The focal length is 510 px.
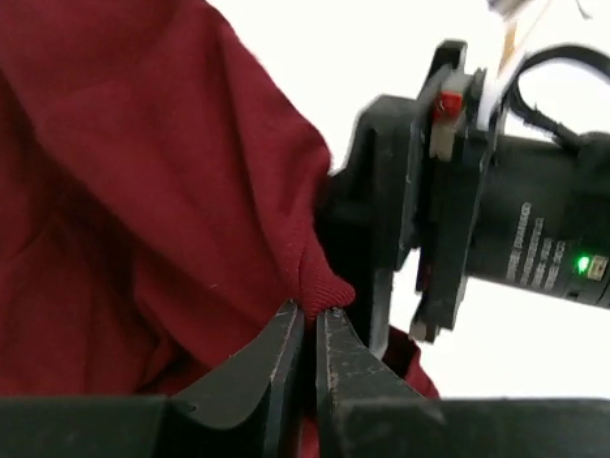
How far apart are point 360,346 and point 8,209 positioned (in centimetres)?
18.2

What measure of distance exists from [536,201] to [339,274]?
6.9 cm

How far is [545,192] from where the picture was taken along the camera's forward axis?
6.38 inches

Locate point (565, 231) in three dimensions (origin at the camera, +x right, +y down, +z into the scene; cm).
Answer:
(8.4, 0.1, 16.1)

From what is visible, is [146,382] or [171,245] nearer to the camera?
[171,245]

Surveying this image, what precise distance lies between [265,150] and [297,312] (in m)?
0.061

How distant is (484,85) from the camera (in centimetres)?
16.1

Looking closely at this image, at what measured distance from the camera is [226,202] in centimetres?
17.3

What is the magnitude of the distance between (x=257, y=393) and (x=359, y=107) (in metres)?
0.285

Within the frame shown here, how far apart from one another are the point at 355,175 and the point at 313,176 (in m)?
0.015

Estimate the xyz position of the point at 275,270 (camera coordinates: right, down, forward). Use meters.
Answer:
(-0.009, 0.013, 0.162)

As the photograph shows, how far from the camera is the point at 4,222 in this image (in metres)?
0.220

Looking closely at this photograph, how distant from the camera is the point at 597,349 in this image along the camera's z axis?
1.308 feet

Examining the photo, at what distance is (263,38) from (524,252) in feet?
0.729

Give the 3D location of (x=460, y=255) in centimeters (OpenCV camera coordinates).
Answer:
(5.2, 0.9, 16.8)

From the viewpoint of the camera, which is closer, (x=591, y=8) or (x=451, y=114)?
(x=451, y=114)

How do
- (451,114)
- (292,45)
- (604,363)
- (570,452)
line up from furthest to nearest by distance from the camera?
(604,363)
(292,45)
(451,114)
(570,452)

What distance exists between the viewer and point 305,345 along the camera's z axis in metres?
0.123

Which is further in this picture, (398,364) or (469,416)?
(398,364)

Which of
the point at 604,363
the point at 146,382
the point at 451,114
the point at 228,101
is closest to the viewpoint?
the point at 451,114

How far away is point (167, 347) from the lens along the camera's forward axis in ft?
0.633

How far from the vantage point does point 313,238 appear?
153mm

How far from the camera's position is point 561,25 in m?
0.414
